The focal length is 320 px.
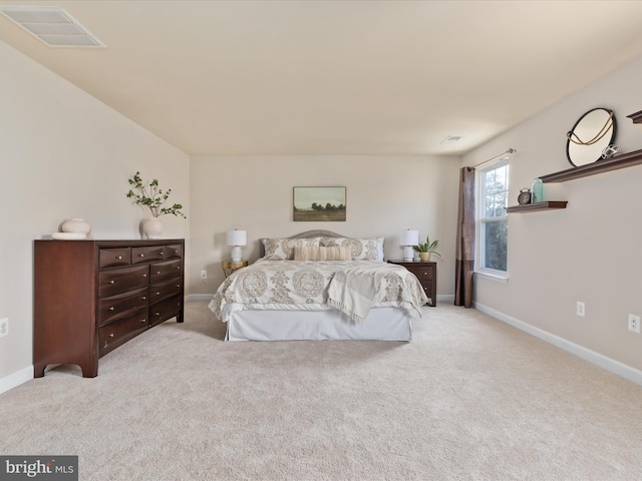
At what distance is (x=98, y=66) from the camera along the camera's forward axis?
252 centimetres

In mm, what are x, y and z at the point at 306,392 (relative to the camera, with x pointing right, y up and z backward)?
(-99, -1031, -2191)

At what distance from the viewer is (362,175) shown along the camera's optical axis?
5.41 m

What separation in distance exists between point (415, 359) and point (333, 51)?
254 cm

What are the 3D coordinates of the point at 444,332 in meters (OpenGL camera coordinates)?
(1.38, -1.02, -3.60)

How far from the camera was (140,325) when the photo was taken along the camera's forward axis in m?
3.04

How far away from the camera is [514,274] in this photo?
3.89 metres

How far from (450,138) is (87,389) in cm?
468

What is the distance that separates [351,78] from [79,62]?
2102mm

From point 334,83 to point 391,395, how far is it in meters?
2.49

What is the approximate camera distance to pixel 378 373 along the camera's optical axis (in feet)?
8.25

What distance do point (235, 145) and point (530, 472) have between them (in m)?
4.70

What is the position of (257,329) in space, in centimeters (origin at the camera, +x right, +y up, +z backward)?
(-65, -91, -330)

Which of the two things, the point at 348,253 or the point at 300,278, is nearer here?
the point at 300,278

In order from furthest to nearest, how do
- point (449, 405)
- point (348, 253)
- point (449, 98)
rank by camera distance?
point (348, 253), point (449, 98), point (449, 405)

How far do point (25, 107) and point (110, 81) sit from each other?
66 cm

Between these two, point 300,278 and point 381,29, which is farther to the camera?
point 300,278

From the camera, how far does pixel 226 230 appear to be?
5.41 metres

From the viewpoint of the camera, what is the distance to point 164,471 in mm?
1446

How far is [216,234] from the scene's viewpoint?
541cm

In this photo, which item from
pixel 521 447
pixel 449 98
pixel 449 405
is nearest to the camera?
pixel 521 447

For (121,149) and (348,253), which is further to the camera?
(348,253)

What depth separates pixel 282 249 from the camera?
5.00m
